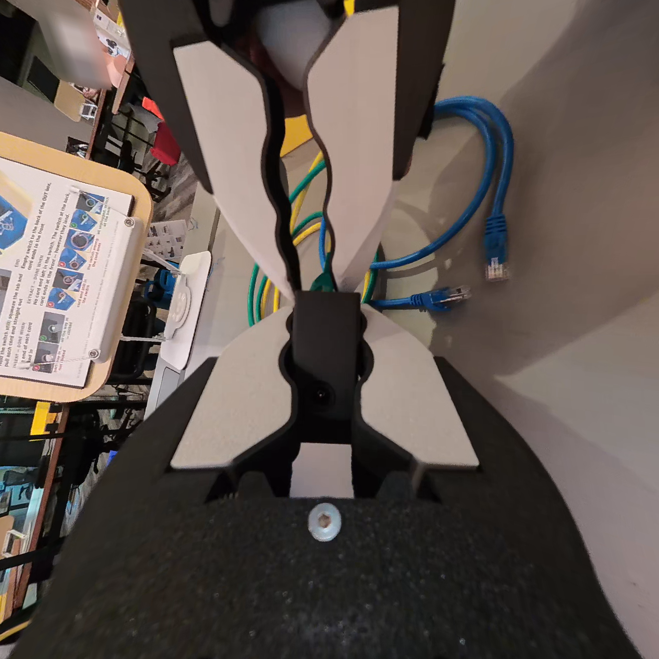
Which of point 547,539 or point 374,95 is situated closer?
point 547,539

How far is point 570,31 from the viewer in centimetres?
16.9

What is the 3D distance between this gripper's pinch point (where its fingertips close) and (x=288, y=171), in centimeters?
31.1

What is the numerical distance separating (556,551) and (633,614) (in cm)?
13.4

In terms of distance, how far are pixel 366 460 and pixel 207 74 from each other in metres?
0.12

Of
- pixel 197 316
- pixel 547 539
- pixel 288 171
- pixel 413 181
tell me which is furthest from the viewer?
pixel 197 316

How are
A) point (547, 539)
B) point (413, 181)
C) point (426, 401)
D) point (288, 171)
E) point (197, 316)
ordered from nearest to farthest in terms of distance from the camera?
1. point (547, 539)
2. point (426, 401)
3. point (413, 181)
4. point (288, 171)
5. point (197, 316)

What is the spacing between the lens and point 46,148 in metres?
0.38

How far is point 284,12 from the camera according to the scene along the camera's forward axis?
0.284 ft

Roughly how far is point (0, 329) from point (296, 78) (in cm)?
50.7

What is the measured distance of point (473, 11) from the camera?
0.719 feet

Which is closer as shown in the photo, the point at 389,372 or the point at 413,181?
the point at 389,372

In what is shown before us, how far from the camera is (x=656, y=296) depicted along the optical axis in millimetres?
126

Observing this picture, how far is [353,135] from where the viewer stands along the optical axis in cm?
8.9

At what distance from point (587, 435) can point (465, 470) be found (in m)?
0.12

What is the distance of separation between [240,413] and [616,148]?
0.22 m

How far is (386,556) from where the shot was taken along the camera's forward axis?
0.147 feet

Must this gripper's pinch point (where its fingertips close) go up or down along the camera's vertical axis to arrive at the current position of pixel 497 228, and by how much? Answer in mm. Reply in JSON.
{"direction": "up", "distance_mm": 52}

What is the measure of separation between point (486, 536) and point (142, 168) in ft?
17.91

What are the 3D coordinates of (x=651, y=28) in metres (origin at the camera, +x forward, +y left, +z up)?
(0.144, -0.167, 0.156)

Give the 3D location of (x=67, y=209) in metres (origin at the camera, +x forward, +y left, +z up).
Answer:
(0.387, 0.367, 0.168)

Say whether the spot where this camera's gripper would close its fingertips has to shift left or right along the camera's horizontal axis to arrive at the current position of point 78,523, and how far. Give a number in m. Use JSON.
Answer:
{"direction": "left", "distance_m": 0.045}

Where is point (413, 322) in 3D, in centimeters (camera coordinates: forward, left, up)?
(20.7, -6.3, 0.6)

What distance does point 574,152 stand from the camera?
157mm

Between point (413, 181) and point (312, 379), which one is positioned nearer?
point (312, 379)

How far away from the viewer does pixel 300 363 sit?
9.7 cm

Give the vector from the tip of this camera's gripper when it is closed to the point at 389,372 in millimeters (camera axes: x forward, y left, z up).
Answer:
(-56, -20, -23)
